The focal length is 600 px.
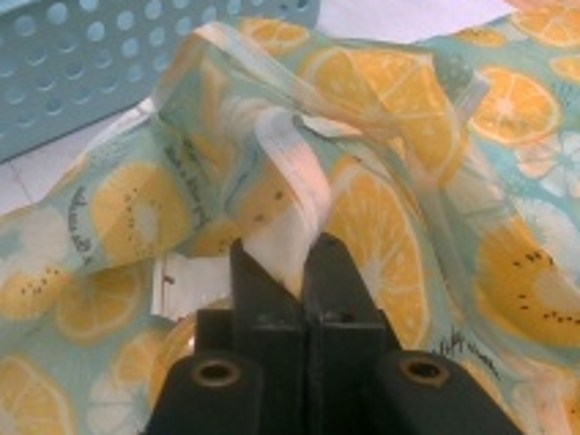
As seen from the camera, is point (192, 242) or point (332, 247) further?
point (192, 242)

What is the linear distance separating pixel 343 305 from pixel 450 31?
0.313 metres

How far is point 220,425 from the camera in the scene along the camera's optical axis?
6.2cm

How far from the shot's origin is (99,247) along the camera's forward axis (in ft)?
0.682

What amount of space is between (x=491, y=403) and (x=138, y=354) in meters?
0.181

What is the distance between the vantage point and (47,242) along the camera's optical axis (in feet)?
0.671

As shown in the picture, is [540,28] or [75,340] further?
[540,28]

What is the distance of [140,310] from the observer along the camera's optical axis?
0.776 feet

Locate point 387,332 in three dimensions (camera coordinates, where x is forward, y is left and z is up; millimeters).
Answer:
(85, -13, -16)

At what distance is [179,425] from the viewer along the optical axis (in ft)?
0.202

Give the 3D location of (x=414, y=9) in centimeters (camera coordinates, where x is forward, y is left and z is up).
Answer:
(37.4, -7.4, 12.5)

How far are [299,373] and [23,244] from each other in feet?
0.512

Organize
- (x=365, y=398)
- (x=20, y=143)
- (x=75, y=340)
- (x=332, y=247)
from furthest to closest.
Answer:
1. (x=20, y=143)
2. (x=75, y=340)
3. (x=332, y=247)
4. (x=365, y=398)

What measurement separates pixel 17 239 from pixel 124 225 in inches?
1.53

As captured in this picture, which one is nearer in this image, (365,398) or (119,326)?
(365,398)

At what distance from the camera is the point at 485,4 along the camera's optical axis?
38.0cm

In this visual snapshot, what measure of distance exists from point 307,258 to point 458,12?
313 millimetres

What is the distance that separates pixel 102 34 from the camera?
0.884ft

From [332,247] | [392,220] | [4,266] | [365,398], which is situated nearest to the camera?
[365,398]

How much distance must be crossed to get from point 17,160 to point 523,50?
271 mm

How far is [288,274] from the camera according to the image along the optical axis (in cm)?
10.0

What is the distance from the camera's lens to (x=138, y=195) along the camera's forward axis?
0.209 metres

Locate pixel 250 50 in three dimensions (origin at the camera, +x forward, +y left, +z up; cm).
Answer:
(17.3, 1.2, 4.8)
